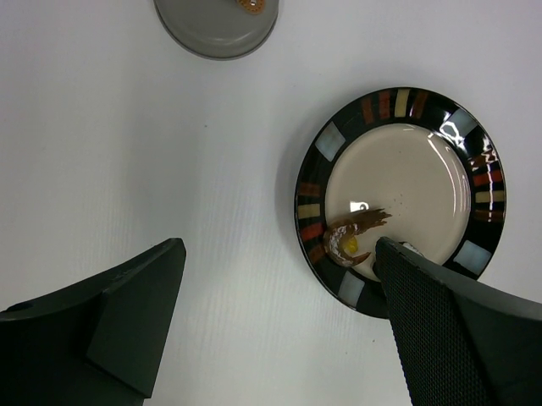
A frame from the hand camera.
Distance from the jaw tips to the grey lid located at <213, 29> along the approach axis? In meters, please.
approx. 0.211 meters
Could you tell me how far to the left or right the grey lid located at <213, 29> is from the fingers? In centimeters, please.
left by 5.5 centimeters
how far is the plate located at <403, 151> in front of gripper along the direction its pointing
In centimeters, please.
approx. 17.0 centimeters
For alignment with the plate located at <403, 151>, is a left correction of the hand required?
no
